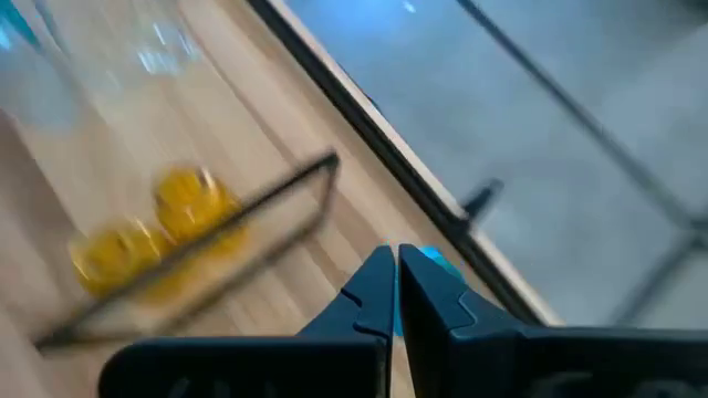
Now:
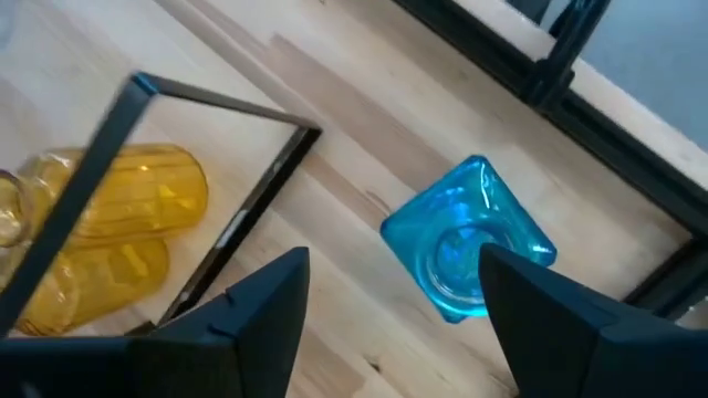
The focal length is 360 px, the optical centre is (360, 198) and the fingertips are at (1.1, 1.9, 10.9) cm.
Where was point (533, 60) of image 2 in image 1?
[460, 219]
